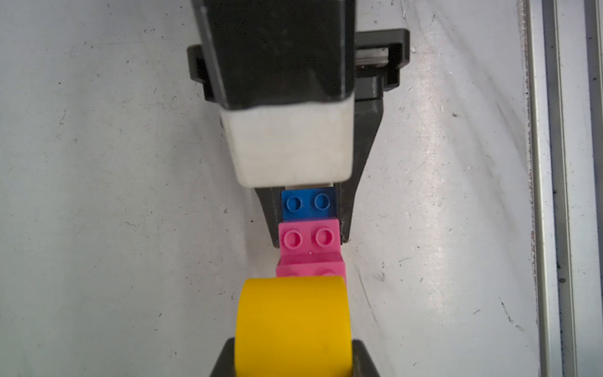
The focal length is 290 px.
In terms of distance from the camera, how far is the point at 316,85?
0.197ft

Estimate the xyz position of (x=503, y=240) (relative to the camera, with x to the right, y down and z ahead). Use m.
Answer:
(0.141, 0.034, 0.205)

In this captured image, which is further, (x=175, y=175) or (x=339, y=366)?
(x=175, y=175)

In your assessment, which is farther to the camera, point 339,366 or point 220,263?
point 220,263

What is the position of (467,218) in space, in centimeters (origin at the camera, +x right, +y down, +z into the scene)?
(11.7, 2.0, 20.5)

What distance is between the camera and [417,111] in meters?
0.207

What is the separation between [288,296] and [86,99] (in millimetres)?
218

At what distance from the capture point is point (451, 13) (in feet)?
0.680

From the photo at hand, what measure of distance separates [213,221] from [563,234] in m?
0.246

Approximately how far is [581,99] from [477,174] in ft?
0.288

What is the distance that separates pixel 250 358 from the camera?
0.253 feet

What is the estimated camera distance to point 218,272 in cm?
20.7

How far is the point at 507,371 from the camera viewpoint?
20.4 centimetres

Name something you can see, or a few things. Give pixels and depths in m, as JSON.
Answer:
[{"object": "yellow brick", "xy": [292, 322], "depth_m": 0.080}]

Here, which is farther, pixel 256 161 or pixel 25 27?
pixel 25 27

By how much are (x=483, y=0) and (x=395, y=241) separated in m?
0.172

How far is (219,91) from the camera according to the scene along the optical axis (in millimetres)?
62

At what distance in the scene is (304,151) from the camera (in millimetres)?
69
